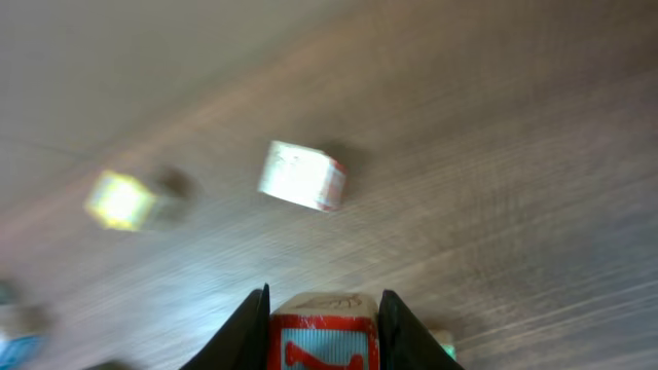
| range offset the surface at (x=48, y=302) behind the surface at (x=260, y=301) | 186 millimeters. |
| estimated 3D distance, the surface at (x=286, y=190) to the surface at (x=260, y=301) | 109 millimeters. |
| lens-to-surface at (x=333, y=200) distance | 203 millimeters. |
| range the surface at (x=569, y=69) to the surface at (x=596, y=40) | 21 millimeters. |
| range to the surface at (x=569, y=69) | 184 millimeters. |
